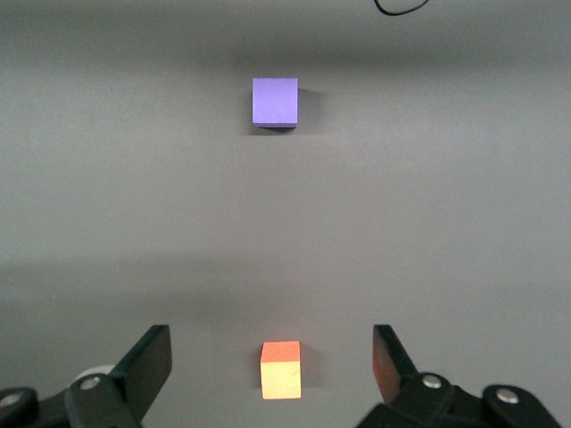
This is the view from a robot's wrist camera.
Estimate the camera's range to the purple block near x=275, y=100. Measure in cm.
It's roughly 46.5 cm from the lens.
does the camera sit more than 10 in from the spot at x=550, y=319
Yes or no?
yes
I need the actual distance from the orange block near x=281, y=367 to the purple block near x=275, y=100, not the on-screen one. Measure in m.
About 0.397 m.
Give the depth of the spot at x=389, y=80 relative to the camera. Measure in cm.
About 51.2 cm.
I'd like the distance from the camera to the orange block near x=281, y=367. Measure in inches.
Close to 20.9 in.
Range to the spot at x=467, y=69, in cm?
Maybe 50.8 cm.
